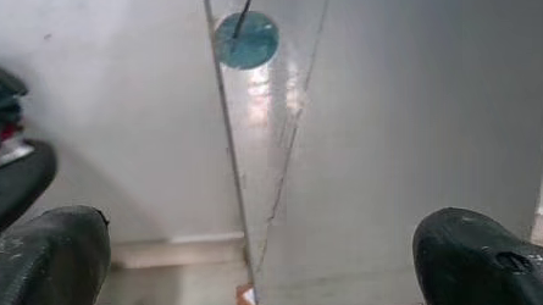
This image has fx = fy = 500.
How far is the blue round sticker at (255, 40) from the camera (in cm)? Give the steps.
Physical size ≈ 7.5 cm
Edges: (216, 40), (278, 40)
Size in the image = 278 - 216 = 62 px
Depth = focal length · physical size / size in the image = 500 · 7.5 / 62 = 60.5 cm
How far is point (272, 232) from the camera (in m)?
0.749
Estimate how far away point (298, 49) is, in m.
0.607
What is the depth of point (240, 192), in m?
0.723
